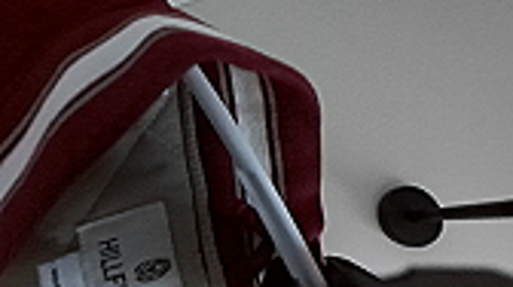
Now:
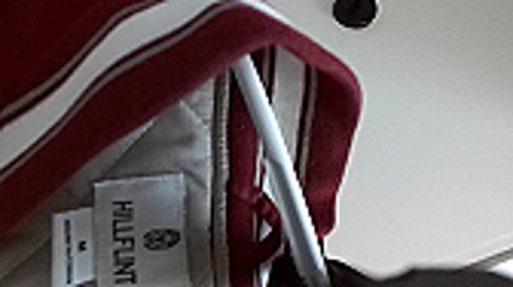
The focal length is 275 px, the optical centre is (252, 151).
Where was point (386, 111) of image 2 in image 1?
[355, 139]
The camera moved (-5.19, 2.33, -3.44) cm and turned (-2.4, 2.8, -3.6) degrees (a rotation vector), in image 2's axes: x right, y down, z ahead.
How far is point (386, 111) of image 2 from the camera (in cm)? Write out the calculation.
Match in image 1: (355, 139)
Lens distortion: small
With the camera's turn undone = (355, 139) rotated by (2.4, -2.8, 3.6) degrees = (341, 134)
Disparity in x = 341 − 386 = -45 px
Pixels from centre = 341 − 252 = 89 px
Depth = (focal length × move right − pixels from centre × move ahead) / disparity = (275 × (-5.19) − 89 × (-3.44)) / (-45) = (-1427.25 − (-306.16)) / (-45) = -1121.09 / (-45) = 24.9 cm
